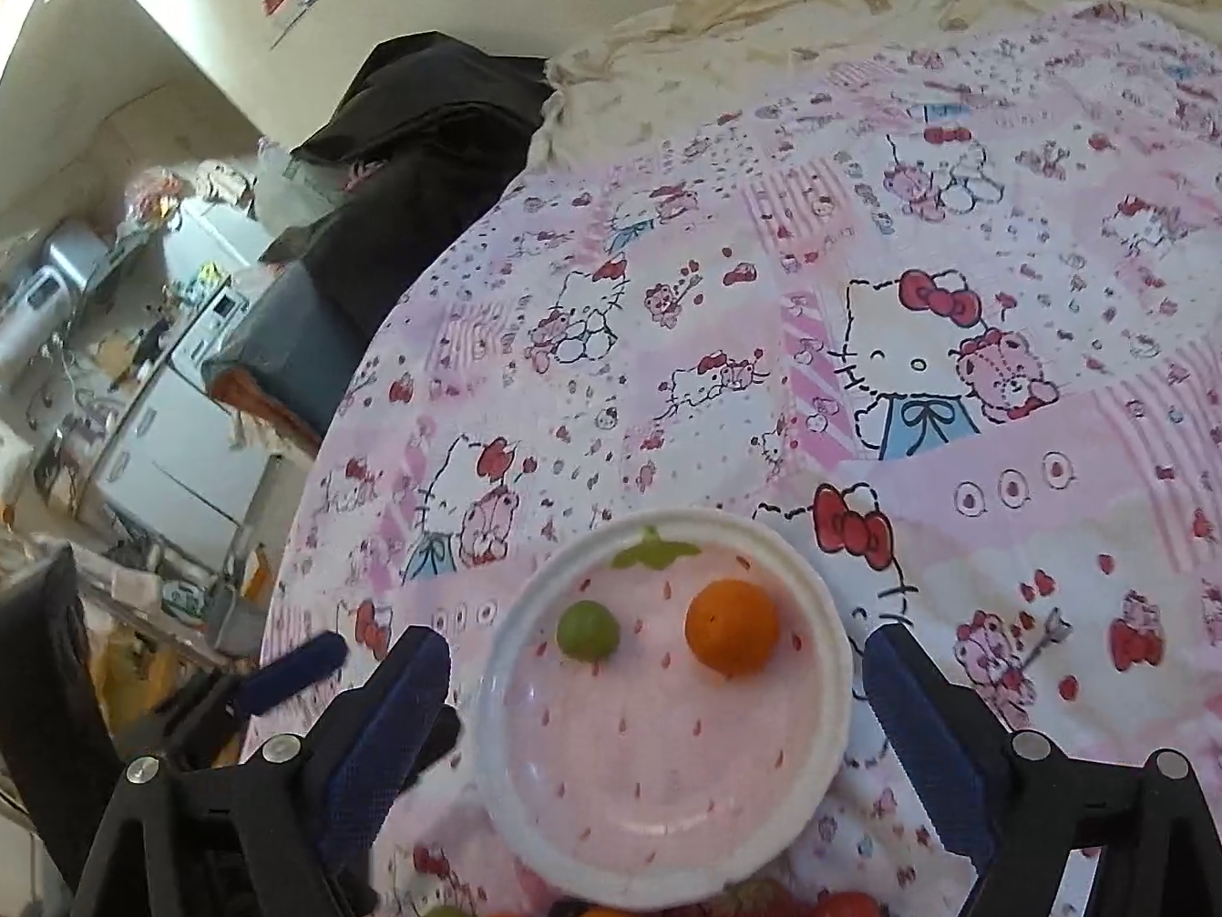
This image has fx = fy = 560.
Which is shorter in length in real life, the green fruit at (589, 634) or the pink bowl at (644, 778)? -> the green fruit
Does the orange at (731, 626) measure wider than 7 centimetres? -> no
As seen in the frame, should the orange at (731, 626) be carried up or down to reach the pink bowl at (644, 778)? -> down
